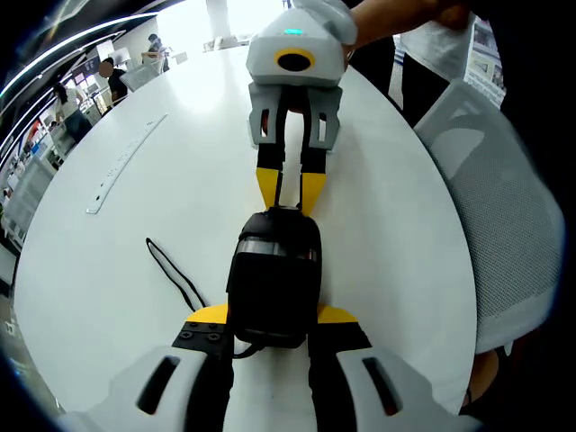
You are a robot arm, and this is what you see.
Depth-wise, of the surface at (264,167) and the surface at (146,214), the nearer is the surface at (264,167).
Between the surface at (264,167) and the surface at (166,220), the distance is 13.1 cm.
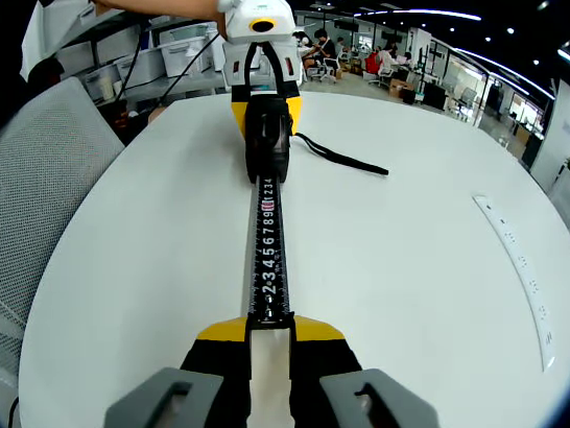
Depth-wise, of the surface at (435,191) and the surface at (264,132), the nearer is the surface at (264,132).
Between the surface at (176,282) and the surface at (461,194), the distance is 37.4 cm.
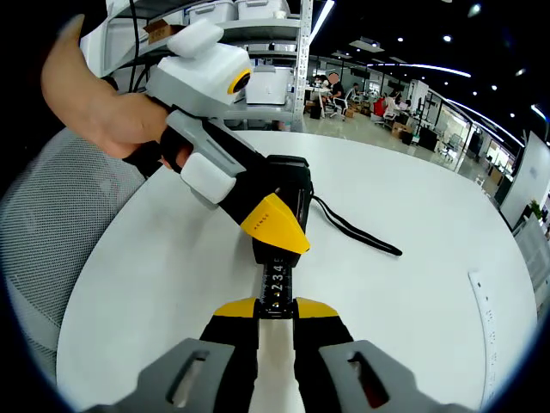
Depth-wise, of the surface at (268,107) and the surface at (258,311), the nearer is the surface at (258,311).
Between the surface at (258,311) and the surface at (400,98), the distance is 589.4 cm.
